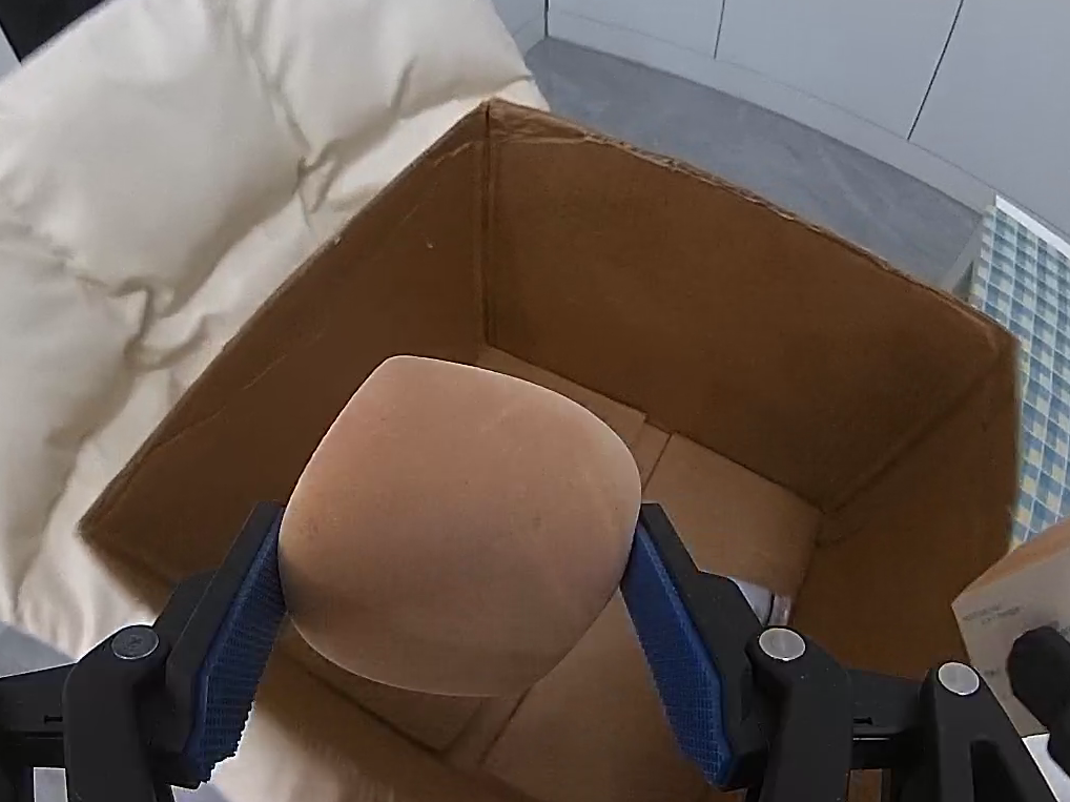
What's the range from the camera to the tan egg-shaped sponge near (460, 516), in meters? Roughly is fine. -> Its depth is about 0.10 m.
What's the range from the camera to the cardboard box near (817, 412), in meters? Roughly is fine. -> Its depth is about 0.34 m.
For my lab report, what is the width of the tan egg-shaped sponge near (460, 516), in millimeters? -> Somewhere near 56 mm.
